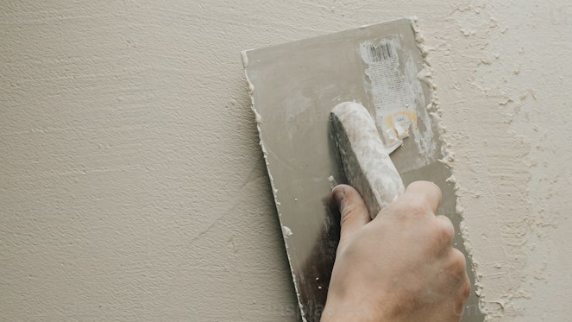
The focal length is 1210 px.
Q1. how wide would u say the sticker on trowel is
A1. About 3.6 centimeters

Q2. Along its longest axis, how long is the sticker on trowel?
A2. About 8.8 centimeters

